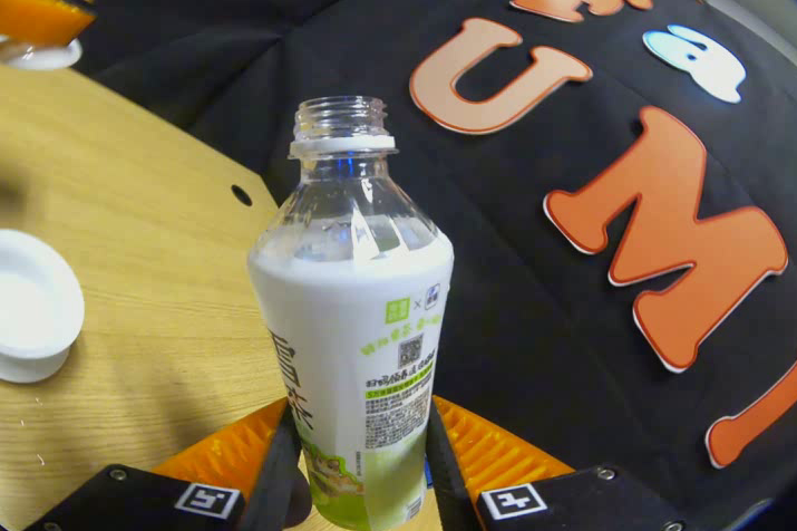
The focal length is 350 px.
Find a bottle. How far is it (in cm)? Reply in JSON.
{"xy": [349, 259], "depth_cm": 8.2}
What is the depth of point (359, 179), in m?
0.10
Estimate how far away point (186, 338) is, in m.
0.30
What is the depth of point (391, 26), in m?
0.67
